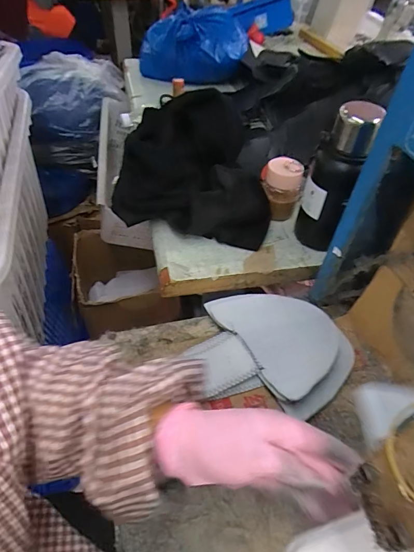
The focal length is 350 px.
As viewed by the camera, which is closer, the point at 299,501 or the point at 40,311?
the point at 299,501

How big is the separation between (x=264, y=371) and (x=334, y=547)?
26.5cm

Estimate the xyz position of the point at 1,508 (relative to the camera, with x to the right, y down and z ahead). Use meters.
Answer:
(-0.155, 0.176, 0.268)

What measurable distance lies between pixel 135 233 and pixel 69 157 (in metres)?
0.435

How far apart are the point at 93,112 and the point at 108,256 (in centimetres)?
48.2

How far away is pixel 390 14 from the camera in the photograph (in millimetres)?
1134

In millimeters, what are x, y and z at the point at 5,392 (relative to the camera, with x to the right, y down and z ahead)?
(-157, 91, 277)

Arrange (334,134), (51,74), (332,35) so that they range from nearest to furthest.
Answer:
1. (334,134)
2. (51,74)
3. (332,35)

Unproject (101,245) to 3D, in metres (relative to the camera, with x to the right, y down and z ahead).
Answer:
(-0.379, -0.109, 1.273)

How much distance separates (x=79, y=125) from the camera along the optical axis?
116.8 centimetres

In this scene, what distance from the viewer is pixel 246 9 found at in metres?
1.394

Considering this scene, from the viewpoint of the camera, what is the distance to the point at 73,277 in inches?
41.80

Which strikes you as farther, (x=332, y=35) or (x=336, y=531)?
(x=332, y=35)

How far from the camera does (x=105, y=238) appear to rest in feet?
3.407

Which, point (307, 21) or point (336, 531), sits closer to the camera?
point (336, 531)

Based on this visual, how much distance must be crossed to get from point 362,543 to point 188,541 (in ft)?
0.740

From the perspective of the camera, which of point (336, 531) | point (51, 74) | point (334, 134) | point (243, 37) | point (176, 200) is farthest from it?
point (51, 74)

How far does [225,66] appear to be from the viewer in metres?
1.094

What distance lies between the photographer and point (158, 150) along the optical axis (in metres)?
0.645

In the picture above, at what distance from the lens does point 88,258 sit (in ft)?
4.214

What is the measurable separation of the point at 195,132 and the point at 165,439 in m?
0.549

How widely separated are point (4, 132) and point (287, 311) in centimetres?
67.9

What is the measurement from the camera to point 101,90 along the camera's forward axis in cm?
114.5
